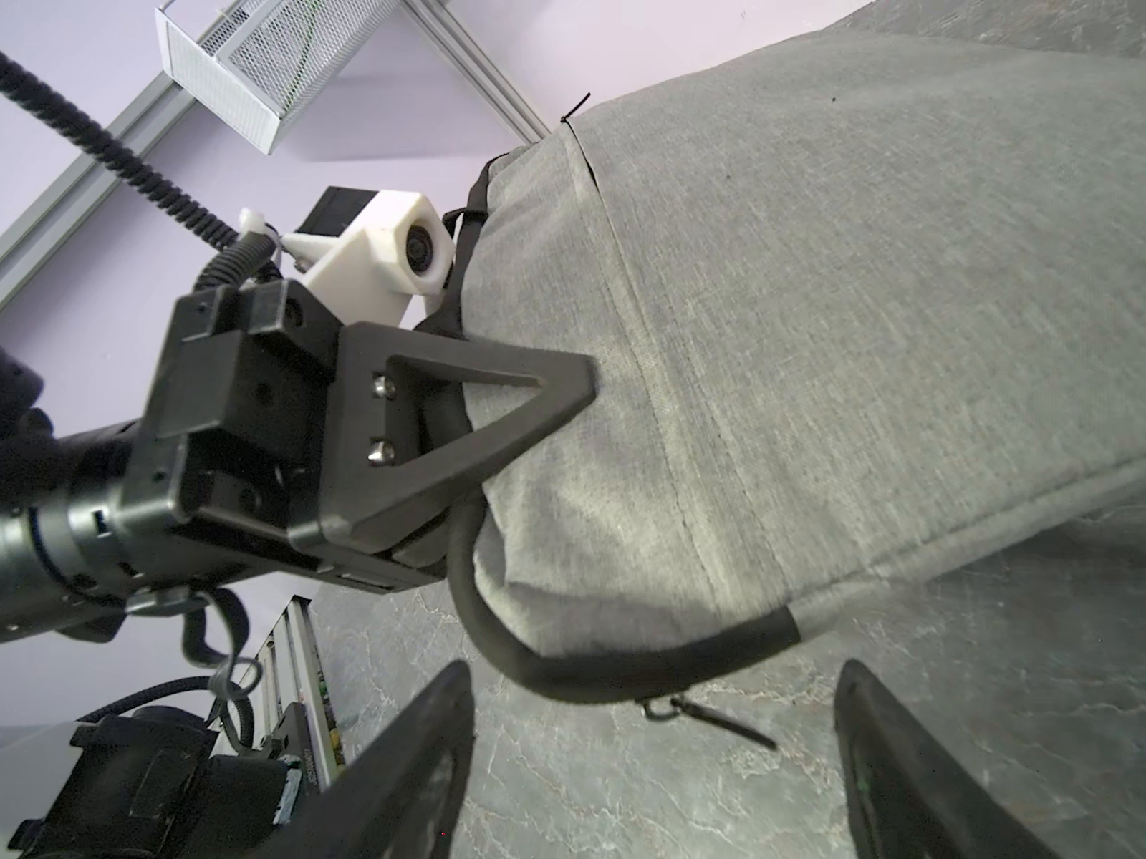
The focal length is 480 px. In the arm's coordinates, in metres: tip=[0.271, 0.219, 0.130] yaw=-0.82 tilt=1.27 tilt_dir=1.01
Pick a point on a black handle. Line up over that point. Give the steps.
Black handle: at (628, 670)
Spot straight below the gripper: (650, 696)
Offset right in the picture: about -0.004 m
Offset up in the picture: about 0.004 m
Picture right, in the arm's axes = (cos(yaw), sin(yaw)) = (cos(-0.82), sin(-0.82)) = (0.682, -0.731)
Picture up, in the arm's axes = (-sin(yaw), cos(yaw)) = (0.731, 0.682)
Move = offset right * picture right + offset up * picture up = -0.004 * (0.682, -0.731) + 0.004 * (0.731, 0.682) = (0.000, 0.006) m
Goal = tip + move = (0.271, 0.219) + (0.000, 0.006) = (0.271, 0.225) m
Length of the move = sqrt(0.000^2 + 0.006^2) = 0.006 m
Lined up before moving (within 0.02 m)? 0.006 < 0.02, so yes
